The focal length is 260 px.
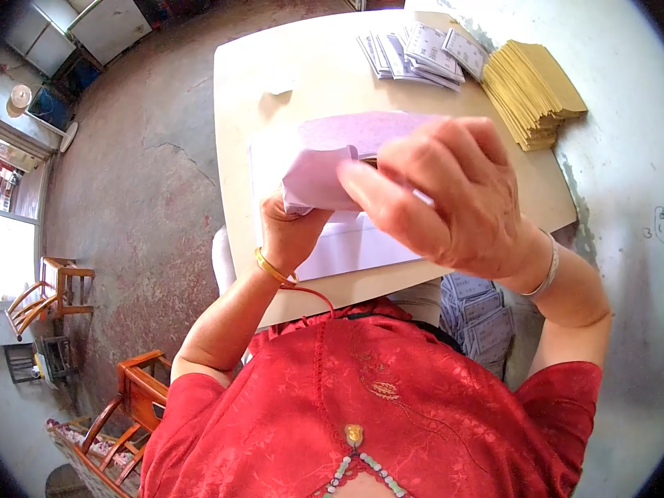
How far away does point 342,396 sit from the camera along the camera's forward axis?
0.21 meters

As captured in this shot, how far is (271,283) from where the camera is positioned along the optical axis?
0.29 m

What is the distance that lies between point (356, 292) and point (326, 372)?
0.655 ft

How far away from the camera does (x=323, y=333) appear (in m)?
0.30

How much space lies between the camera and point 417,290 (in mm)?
553

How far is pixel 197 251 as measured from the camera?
112.2cm

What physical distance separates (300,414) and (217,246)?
502 millimetres

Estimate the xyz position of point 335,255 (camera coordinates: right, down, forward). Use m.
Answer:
(0.005, 0.010, 0.416)

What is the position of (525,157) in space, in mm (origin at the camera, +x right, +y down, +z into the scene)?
(464, -221, 453)

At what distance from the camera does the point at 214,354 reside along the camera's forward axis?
0.29 meters

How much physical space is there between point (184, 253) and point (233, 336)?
1.03 metres

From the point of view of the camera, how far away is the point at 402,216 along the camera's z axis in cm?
9.9

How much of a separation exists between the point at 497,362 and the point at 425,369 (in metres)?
0.99

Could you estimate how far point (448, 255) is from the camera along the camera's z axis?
0.12 metres

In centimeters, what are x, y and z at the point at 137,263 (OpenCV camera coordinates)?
(-110.8, 7.7, 114.5)

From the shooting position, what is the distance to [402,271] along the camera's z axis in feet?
1.39
